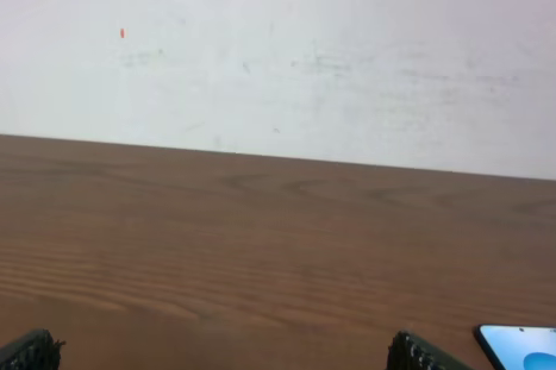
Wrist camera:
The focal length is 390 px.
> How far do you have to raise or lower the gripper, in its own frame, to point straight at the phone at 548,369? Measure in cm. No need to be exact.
Down: 16cm.
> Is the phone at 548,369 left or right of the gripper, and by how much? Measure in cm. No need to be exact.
Right: 24cm.
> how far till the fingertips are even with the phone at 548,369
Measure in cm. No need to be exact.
14cm.
